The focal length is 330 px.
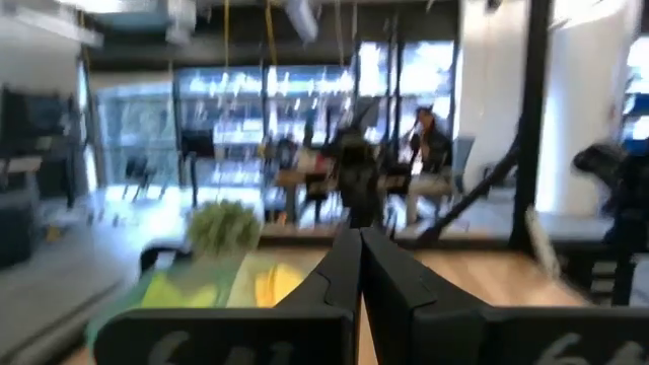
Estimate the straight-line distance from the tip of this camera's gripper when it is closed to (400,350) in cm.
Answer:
4.6

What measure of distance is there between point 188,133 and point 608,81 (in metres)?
4.771

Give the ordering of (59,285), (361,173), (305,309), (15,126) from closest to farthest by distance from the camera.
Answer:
(305,309)
(361,173)
(59,285)
(15,126)

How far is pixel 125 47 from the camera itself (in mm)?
4160

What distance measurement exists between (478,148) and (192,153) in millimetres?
3615

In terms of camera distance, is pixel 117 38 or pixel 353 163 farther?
pixel 117 38

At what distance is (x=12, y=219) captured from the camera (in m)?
2.727

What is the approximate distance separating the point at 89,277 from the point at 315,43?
3.372 m

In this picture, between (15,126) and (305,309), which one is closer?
(305,309)

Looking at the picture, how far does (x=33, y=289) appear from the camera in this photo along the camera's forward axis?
233.3 centimetres

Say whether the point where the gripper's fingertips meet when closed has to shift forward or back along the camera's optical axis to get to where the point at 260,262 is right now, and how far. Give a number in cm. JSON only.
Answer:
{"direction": "forward", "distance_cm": 39.8}

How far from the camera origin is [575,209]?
3.653 meters

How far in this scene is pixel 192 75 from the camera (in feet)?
13.611

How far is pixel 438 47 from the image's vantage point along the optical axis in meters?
3.940

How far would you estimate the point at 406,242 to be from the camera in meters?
0.751

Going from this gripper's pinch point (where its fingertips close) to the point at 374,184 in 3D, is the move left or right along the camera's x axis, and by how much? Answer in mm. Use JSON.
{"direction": "right", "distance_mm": 75}

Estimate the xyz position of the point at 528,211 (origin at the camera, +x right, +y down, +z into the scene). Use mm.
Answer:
(431, 54, 697)

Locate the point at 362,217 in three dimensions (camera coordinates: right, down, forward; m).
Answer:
(0.076, 0.068, 0.709)

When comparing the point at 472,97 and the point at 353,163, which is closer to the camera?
the point at 353,163

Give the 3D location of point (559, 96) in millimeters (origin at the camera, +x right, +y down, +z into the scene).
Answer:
(2538, -976, 3558)

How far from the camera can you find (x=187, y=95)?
4176 mm

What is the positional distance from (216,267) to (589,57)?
430.6 centimetres

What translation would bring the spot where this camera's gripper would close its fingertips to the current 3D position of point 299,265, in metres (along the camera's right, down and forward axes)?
(-0.067, 0.142, 0.558)

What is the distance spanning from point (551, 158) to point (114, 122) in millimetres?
5387

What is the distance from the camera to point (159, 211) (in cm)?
405.8

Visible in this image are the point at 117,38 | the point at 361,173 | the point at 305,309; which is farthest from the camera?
the point at 117,38

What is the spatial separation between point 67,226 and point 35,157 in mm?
787
